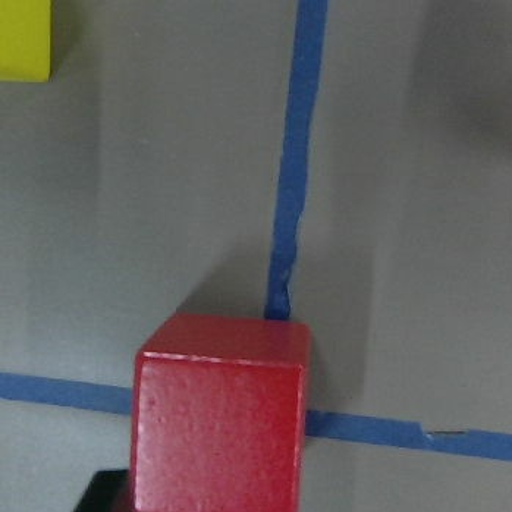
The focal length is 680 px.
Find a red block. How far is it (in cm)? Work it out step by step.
Pixel: (220, 382)
Edge pixels: (134, 412), (302, 426)
Size in pixels = √((302 - 134)² + (426 - 412)²) = 169 px
True size ≈ 4.8 cm
Distance = focal length · true size / size in pixels = 680 · 4.8 / 169 = 19.3 cm
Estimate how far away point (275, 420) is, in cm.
19.3
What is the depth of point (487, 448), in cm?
23.9
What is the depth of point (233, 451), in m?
0.194
